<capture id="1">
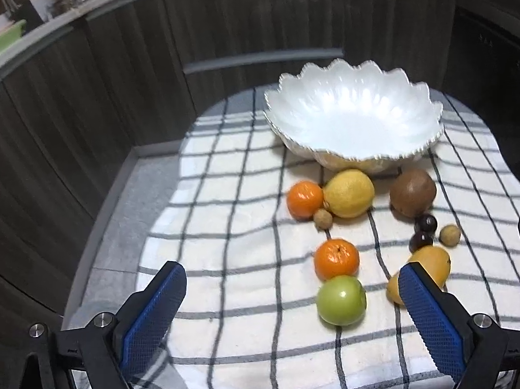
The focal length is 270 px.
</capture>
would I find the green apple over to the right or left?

right

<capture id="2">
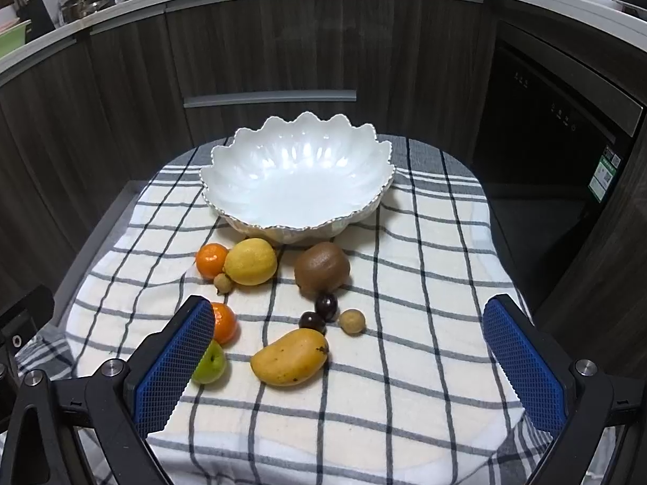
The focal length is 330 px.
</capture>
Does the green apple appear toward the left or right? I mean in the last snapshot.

left

